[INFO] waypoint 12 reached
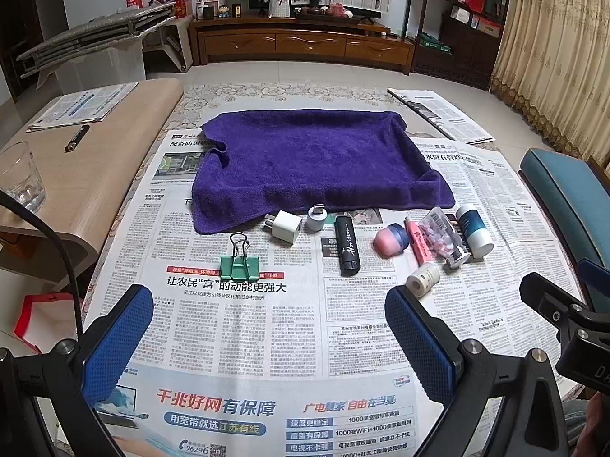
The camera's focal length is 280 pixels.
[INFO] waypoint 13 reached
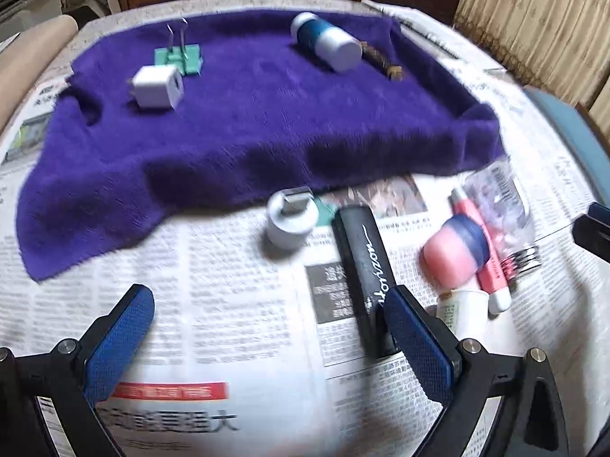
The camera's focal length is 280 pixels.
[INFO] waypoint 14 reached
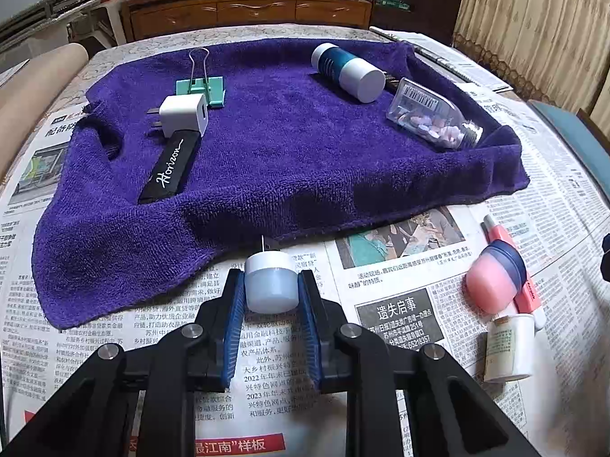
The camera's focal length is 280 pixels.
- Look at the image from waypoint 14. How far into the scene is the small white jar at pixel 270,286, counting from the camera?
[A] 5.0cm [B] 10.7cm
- [B]
